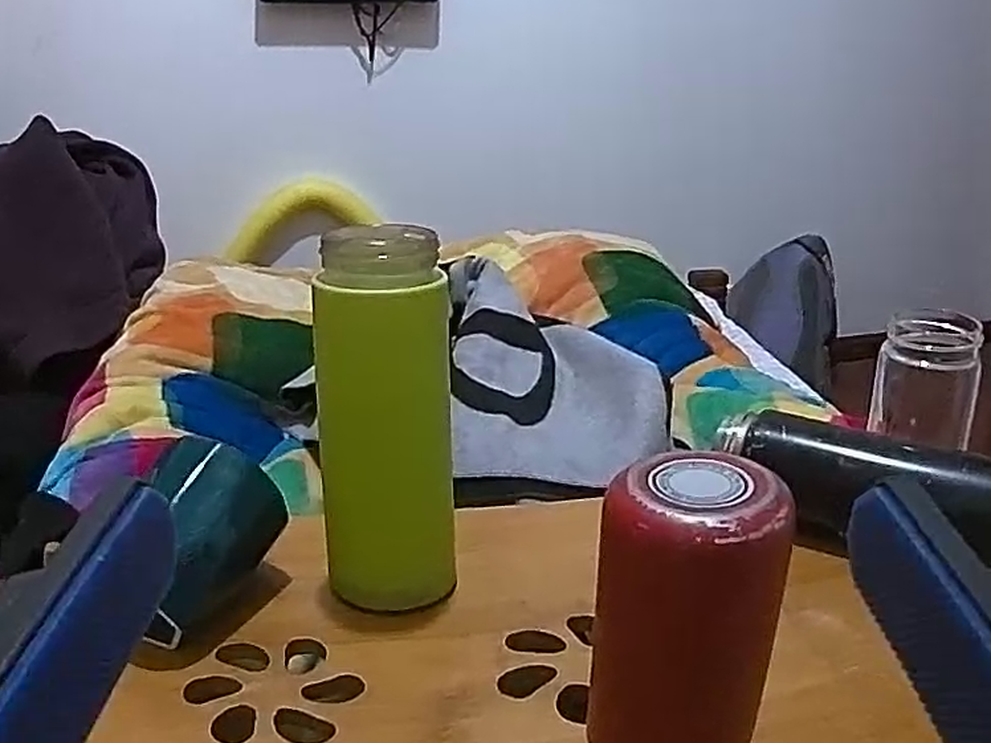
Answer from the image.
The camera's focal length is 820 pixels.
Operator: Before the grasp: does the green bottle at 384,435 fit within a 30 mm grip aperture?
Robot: No.
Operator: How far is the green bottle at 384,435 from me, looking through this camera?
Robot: 34.9 cm.
